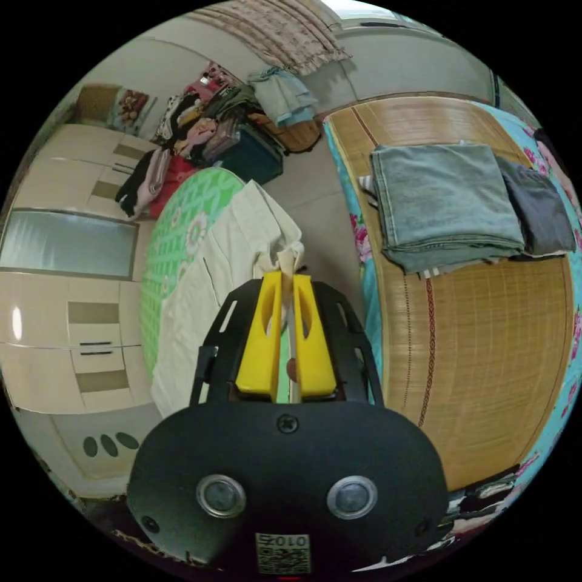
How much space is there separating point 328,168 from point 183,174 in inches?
51.24

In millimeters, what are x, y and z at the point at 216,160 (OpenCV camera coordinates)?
(-656, -1209, 1138)

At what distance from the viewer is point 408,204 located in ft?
0.940

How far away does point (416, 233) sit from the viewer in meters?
0.289

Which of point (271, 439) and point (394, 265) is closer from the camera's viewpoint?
point (271, 439)

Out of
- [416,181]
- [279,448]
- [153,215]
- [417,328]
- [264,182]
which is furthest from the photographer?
[264,182]

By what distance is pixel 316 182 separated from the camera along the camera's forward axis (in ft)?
4.234

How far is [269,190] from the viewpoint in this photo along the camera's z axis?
61.00 inches

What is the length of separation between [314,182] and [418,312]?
1.417 meters

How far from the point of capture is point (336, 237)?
4.159ft

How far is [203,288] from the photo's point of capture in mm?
325

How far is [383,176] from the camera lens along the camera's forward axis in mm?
305

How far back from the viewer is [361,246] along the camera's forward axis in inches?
18.43

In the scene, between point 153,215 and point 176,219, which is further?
point 153,215

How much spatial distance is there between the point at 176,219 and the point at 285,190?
1.284 m

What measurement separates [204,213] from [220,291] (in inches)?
8.88

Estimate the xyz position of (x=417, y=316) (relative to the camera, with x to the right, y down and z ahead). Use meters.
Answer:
(0.328, 0.050, 0.365)

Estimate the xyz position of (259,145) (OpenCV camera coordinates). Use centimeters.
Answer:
(-25.5, -125.6, 106.6)

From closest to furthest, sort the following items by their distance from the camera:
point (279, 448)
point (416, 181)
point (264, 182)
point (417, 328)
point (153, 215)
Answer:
point (279, 448), point (416, 181), point (417, 328), point (153, 215), point (264, 182)

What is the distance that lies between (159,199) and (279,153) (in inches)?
46.52

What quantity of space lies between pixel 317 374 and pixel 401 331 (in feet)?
1.426

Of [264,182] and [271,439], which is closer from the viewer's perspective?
[271,439]

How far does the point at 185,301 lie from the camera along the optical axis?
0.375m
